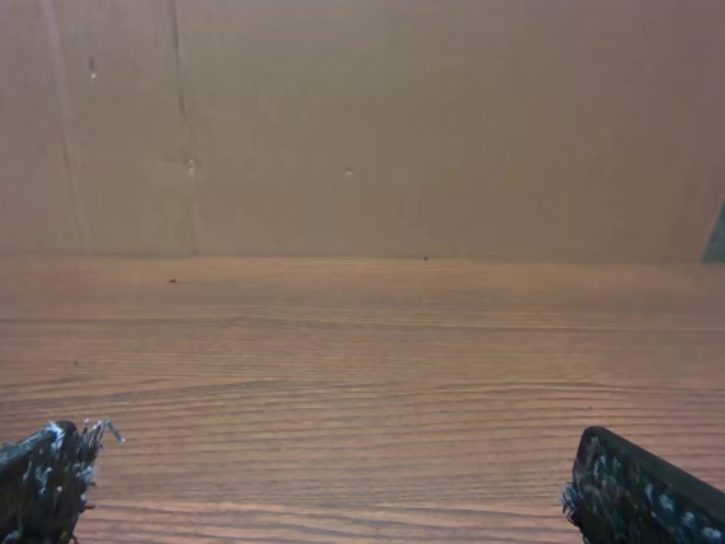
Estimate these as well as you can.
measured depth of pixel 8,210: 59.4 cm
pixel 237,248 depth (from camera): 62.8 cm
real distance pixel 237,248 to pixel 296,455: 35.3 cm
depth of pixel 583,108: 57.7 cm
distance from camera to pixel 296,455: 33.3 cm
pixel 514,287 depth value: 57.4 cm
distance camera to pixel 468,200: 61.7 cm
